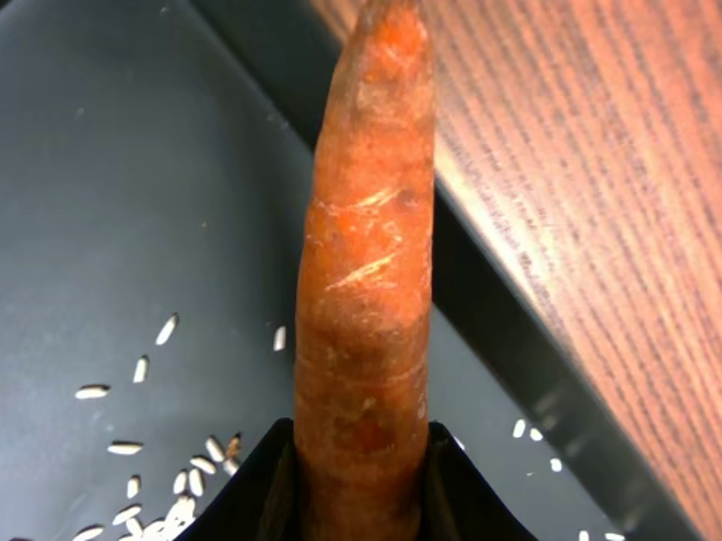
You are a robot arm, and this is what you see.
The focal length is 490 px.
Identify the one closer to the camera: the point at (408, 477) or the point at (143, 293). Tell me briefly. The point at (408, 477) is closer to the camera.
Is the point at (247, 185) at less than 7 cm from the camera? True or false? False.
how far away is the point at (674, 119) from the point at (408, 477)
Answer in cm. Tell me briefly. Estimated: 10.8 cm.
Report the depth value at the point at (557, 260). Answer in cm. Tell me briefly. 12.4 cm or so.
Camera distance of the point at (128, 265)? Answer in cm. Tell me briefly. Around 10.6 cm.
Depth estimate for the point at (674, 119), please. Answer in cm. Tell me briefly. 12.0 cm or so.
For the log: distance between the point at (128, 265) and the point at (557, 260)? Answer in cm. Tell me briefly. Approximately 10.2 cm.
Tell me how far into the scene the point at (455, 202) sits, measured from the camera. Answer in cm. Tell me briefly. That's 11.6 cm.
